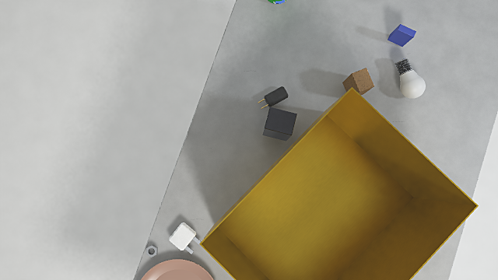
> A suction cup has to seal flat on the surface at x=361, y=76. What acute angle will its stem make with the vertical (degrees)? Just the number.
0
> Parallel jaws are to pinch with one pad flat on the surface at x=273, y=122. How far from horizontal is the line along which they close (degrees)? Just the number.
90
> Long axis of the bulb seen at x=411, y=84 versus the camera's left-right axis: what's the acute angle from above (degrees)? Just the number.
68
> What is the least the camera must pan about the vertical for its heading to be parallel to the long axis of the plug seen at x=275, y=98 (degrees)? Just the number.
64
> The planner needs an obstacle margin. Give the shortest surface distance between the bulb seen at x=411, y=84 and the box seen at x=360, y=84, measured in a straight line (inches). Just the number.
2.5
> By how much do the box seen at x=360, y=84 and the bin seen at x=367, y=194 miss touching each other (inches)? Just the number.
2.0
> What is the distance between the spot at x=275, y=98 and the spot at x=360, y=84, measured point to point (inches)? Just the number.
6.1
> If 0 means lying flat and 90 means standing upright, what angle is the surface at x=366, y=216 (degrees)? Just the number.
0
